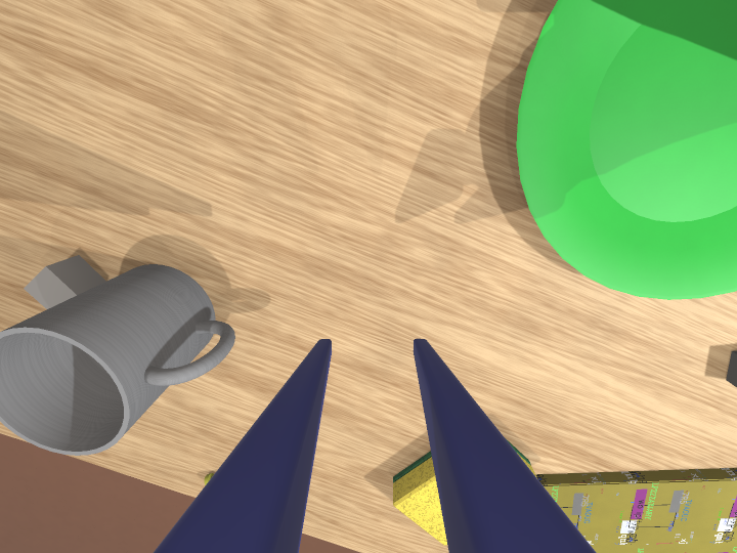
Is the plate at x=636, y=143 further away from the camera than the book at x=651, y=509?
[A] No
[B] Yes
A
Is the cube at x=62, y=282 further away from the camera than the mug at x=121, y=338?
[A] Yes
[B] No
A
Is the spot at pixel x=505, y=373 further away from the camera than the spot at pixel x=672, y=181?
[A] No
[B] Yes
B
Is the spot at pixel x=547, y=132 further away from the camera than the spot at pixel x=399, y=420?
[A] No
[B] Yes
A
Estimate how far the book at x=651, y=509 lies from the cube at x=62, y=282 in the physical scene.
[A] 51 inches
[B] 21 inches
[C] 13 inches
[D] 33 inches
B
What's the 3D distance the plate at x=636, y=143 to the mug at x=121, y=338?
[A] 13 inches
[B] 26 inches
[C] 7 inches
A
